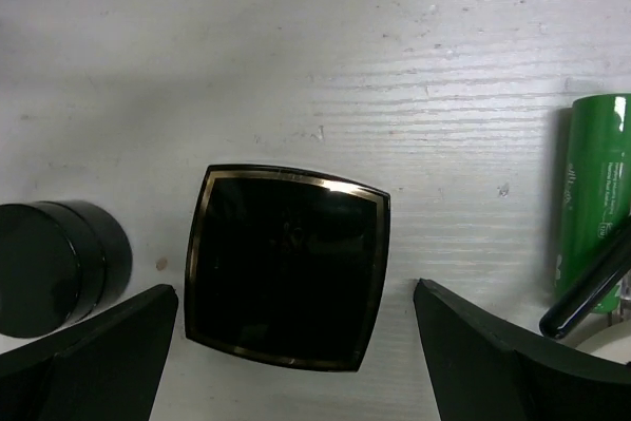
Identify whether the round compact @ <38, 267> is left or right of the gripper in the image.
Left
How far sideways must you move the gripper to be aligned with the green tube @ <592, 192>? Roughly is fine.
Right 9 cm
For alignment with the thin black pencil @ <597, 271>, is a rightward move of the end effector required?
Yes
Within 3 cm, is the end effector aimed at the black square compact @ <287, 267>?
Yes
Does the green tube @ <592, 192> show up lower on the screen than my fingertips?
No
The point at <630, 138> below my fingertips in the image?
No
